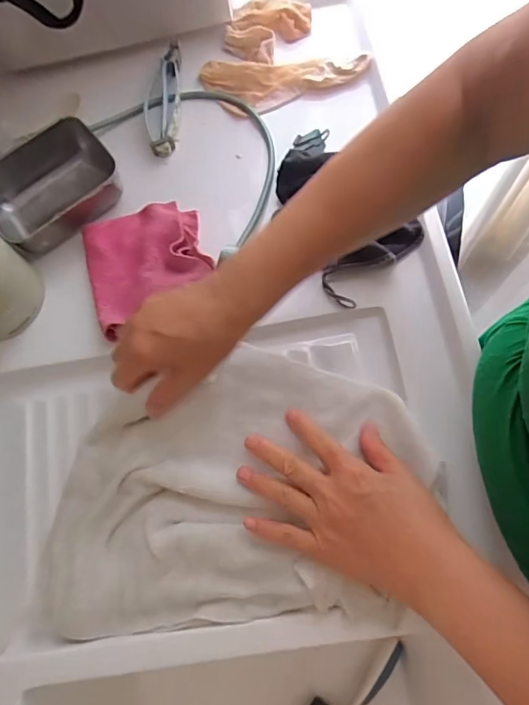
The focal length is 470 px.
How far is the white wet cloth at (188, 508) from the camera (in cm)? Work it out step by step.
Edge pixels: (64, 487), (433, 485)
Physical size ≈ 31.9 cm
Size in the image = √((433 − 64)² + (487 − 485)²) = 369 px
Distance = focal length × physical size / size in the image = 470 × 31.9 / 369 = 40.6 cm
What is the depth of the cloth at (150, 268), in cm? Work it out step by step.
Edge pixels: (93, 303), (214, 262)
Physical size ≈ 12.6 cm
Size in the image = √((214 − 93)² + (303 − 262)²) = 128 px
Distance = focal length × physical size / size in the image = 470 × 12.6 / 128 = 46.3 cm
